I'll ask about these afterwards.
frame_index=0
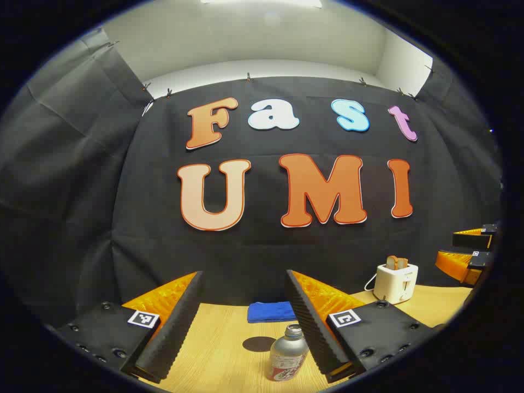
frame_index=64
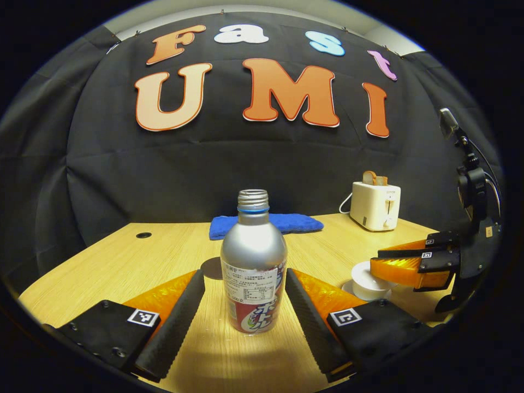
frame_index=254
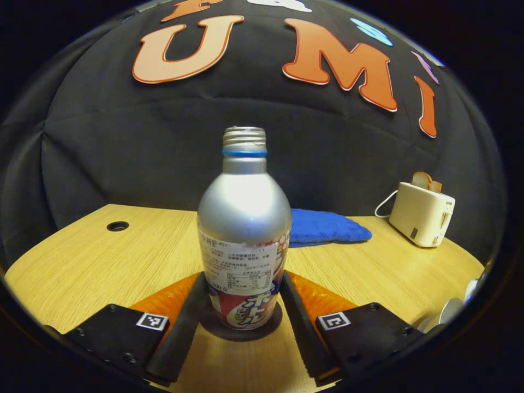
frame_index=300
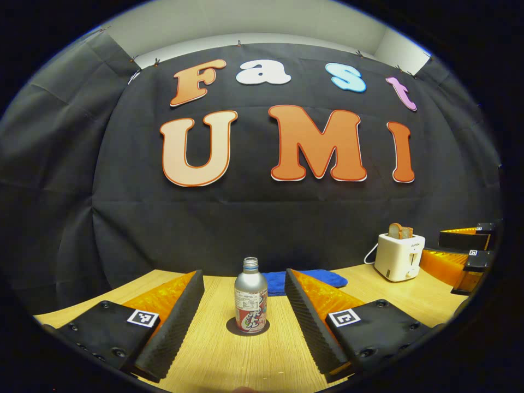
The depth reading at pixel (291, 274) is 130 millimeters.
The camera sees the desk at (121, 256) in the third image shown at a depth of 176 millimeters.
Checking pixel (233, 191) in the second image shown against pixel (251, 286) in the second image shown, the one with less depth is pixel (251, 286) in the second image shown.
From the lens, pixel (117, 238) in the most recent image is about 452 millimeters away.
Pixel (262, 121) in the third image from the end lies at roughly 452 millimeters from the camera.
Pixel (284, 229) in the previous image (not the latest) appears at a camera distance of 94 millimeters.
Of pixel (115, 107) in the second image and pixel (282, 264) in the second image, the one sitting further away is pixel (115, 107) in the second image.
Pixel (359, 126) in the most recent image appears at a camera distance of 486 millimeters.
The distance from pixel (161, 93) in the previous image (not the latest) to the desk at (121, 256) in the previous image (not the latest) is 337 millimeters.
